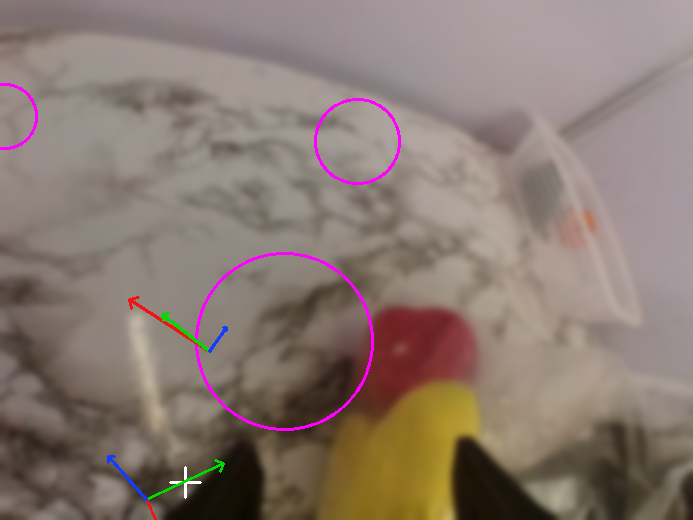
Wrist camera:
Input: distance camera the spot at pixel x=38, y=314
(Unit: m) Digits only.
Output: 0.130
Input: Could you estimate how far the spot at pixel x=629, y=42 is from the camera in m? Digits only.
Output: 0.407
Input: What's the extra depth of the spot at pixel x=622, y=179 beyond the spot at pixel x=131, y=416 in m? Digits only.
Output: 0.445
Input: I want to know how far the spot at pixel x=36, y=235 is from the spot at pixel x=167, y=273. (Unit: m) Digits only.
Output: 0.079
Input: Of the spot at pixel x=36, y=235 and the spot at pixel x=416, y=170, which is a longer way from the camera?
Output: spot at pixel x=416, y=170
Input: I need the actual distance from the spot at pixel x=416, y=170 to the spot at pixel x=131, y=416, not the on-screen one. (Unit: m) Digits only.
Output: 0.347
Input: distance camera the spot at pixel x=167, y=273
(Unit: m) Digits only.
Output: 0.183
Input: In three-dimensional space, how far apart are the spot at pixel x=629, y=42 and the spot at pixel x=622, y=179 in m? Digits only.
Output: 0.279
